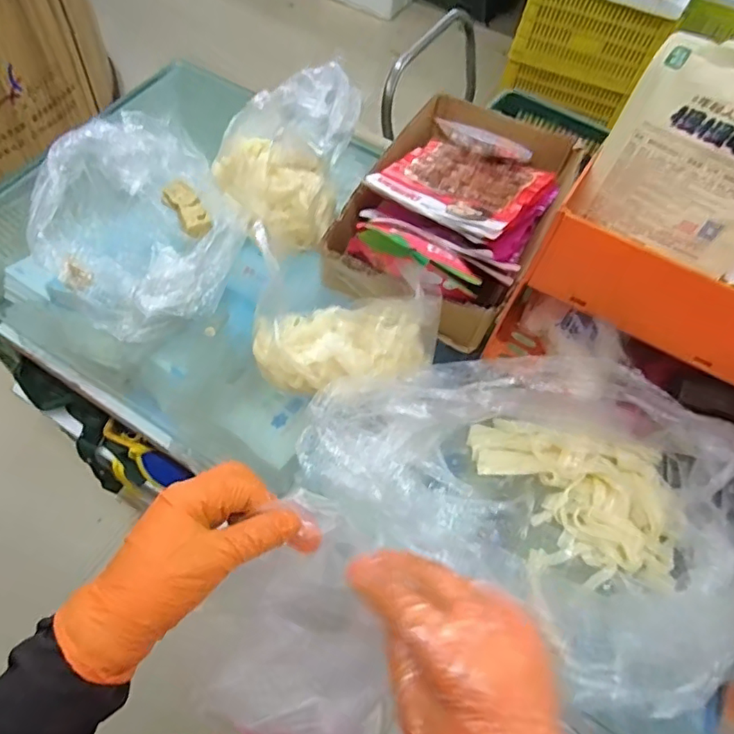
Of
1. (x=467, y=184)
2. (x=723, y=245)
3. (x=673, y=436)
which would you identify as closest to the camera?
(x=723, y=245)

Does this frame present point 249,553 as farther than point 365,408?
No

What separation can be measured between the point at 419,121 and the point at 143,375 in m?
0.53

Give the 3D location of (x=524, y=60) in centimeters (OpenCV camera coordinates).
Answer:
(60.3, -118.9, 220.8)

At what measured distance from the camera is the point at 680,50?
1.469ft

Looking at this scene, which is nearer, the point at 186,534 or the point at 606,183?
the point at 186,534

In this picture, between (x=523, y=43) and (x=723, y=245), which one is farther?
(x=523, y=43)

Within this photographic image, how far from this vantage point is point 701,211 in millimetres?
472

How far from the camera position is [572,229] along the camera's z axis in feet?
1.60

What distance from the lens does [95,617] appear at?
0.29 meters

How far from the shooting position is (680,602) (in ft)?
1.65

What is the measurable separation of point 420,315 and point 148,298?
30.0 centimetres

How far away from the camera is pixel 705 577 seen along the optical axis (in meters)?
0.50

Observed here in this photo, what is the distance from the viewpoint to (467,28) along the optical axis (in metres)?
1.36

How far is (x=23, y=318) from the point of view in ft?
2.37

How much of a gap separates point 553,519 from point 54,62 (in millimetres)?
2113

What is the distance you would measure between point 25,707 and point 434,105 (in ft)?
2.70

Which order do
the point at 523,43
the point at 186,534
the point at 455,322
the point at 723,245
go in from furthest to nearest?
the point at 523,43 → the point at 455,322 → the point at 723,245 → the point at 186,534

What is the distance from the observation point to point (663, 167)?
47.0 centimetres

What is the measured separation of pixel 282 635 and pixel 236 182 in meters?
0.55

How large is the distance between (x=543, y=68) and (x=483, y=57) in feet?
0.79

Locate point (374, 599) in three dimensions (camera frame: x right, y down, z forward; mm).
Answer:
(3, 126, 296)

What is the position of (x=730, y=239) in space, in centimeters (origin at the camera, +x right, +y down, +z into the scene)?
(29.1, -10.3, 47.4)
